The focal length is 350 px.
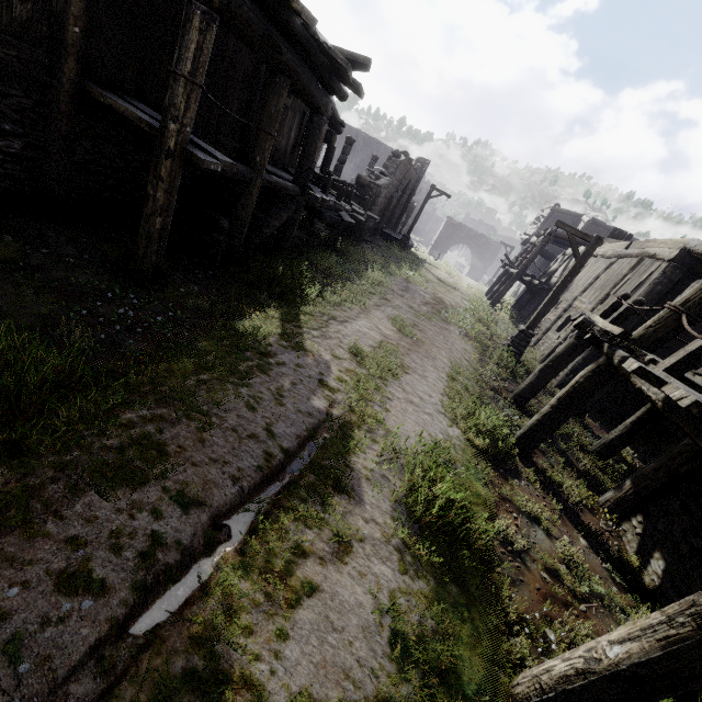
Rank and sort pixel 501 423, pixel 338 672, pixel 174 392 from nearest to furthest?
pixel 338 672 < pixel 174 392 < pixel 501 423

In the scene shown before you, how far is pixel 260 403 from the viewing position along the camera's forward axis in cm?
466

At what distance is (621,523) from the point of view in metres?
6.57

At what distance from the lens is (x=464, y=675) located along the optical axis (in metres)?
3.04

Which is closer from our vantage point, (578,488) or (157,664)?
(157,664)

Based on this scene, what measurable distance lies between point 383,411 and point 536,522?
3.02m

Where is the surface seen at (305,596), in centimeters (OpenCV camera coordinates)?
(-38, 204, 292)

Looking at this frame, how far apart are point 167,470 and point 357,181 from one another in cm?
1719

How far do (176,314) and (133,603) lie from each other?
4.34 meters

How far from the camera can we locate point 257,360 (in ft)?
17.7

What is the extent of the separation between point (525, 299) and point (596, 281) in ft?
28.7

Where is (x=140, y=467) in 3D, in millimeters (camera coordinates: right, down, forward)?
(-1913, 1064, 3197)

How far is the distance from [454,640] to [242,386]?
3.59 meters

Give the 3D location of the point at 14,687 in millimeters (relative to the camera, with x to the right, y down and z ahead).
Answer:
(-1815, 1815, 1895)

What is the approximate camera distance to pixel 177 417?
12.4 feet

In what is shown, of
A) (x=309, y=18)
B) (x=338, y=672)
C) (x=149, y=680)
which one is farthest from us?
(x=309, y=18)

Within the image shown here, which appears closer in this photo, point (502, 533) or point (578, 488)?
point (502, 533)

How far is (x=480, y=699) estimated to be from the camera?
291 centimetres

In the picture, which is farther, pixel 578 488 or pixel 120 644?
pixel 578 488

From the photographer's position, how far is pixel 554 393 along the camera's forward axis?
39.0 feet

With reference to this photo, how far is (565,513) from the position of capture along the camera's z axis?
6.19 meters

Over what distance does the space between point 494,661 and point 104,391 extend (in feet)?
15.5

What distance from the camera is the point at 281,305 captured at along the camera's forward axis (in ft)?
25.1
